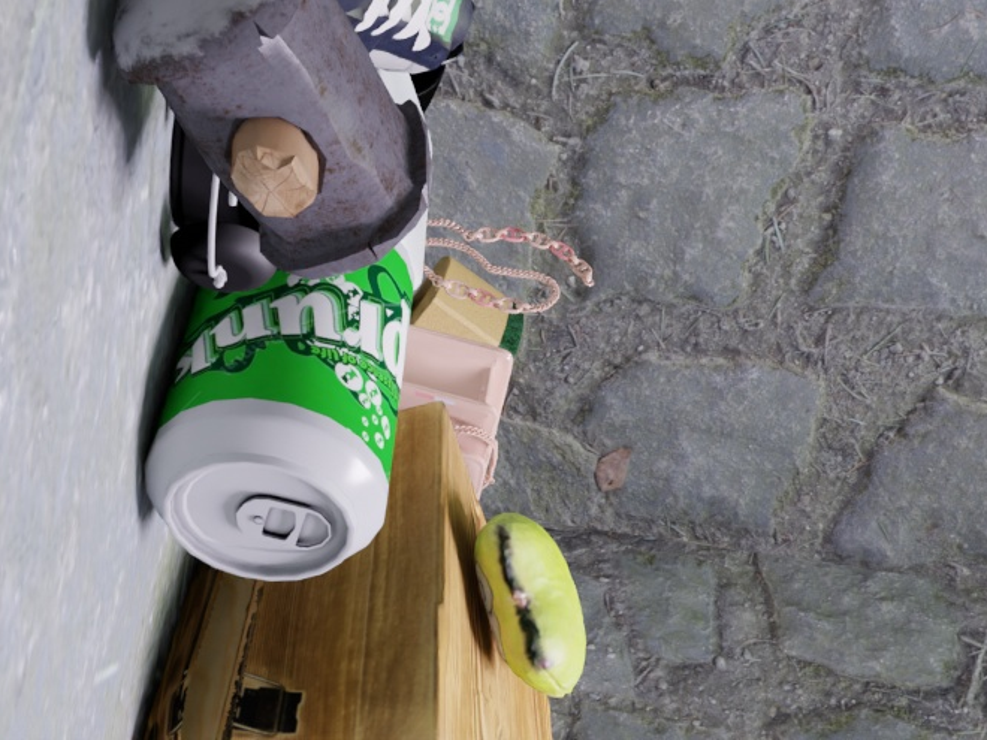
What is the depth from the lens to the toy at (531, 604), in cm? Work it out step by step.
Edges: (505, 512), (561, 697)
Real size parallel to the image plane ≈ 9.8 cm
Size in the image = √((561 - 505)² + (697 - 512)²) = 193 px
Focal length ≈ 1370 px
Distance = focal length · real size / size in the image = 1370 · 9.8 / 193 = 69.6 cm
